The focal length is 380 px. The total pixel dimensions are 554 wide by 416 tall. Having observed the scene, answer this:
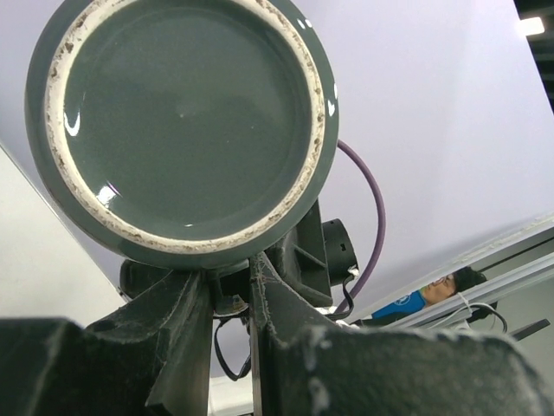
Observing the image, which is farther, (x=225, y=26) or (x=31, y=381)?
(x=225, y=26)

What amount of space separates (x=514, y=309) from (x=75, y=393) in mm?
3774

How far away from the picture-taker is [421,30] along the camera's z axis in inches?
28.75

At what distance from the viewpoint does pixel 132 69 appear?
0.094 m

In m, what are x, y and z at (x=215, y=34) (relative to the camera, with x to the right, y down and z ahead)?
(-0.016, -0.045, 0.097)

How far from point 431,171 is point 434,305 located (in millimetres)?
280

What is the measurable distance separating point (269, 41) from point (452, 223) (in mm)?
859

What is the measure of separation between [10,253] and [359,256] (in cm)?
69.3

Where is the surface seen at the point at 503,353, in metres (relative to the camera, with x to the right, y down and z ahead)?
(0.020, 0.013, 0.035)

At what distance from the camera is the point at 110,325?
70 millimetres

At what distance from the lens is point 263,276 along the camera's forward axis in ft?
0.349

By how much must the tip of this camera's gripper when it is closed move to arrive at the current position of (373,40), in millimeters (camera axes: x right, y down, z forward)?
(200, -336, 582)

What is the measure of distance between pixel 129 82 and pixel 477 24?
818 millimetres

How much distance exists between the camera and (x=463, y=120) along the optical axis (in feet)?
2.582

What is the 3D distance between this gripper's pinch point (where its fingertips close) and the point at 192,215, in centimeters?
4.9

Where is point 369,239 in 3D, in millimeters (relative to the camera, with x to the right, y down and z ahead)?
(205, 71, 865)

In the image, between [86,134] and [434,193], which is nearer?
[86,134]

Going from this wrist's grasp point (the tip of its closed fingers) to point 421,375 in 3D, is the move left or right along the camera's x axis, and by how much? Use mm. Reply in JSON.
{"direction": "right", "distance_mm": 31}

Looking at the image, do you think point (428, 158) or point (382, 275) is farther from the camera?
point (382, 275)

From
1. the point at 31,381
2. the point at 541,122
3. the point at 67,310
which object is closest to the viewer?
the point at 31,381

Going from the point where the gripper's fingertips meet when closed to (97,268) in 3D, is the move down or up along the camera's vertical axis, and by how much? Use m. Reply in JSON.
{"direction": "down", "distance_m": 0.105}

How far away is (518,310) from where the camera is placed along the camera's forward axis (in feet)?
10.371

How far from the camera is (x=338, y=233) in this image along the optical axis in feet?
1.067

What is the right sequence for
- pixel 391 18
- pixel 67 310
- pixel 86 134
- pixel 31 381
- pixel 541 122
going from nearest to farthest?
pixel 31 381, pixel 86 134, pixel 67 310, pixel 391 18, pixel 541 122

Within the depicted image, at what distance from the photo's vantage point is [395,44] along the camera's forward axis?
73.6cm

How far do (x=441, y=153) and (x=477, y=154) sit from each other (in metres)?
0.073

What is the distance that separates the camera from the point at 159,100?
3.80 inches
